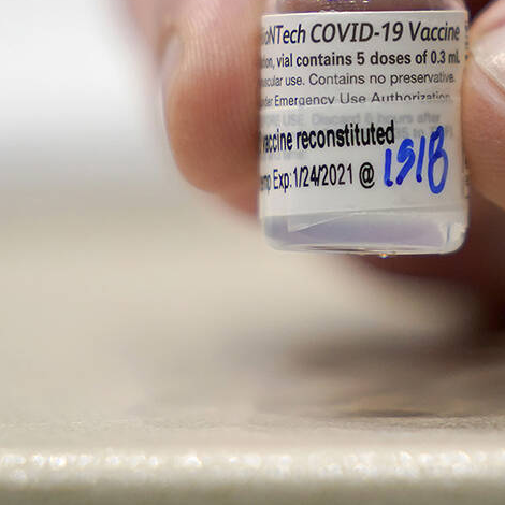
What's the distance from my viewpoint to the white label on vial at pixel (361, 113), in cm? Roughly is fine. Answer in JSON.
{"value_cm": 16}
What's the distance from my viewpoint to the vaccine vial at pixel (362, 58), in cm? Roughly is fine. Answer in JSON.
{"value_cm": 16}
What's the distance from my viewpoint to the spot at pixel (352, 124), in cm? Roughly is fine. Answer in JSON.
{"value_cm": 16}
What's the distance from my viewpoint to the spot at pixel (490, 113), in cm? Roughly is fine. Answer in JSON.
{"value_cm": 16}
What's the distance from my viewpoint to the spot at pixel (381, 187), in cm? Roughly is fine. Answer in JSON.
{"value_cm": 16}
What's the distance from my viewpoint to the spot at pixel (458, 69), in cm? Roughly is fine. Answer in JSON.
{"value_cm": 16}
